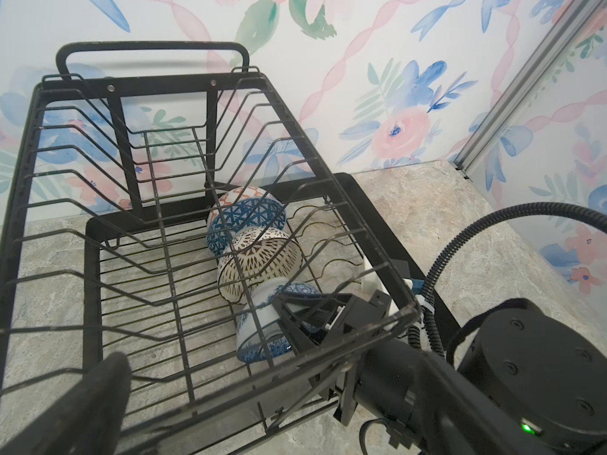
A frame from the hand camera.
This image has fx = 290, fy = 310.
Input: Relative to the gripper, how far over to the left or right is the rack seen at 138,233, in mm? Reply in plain English.
Output: For the rack seen at 138,233: 199 mm to the left.
Input: Moving forward 500 mm along where it's aimed, does the hand stay short of the blue floral bowl seen at 252,211?
Output: no
Input: Tell me the sideways distance I'd have to cover to line up with the blue floral bowl seen at 252,211. (in mm) Reply in plain English.
Output: For the blue floral bowl seen at 252,211: 23 mm to the left.
Input: How far ahead of your fingertips is the rack seen at 138,233, counting only the way the gripper faces, in mm? Reply in plain English.
Output: 317 mm along the approach axis.
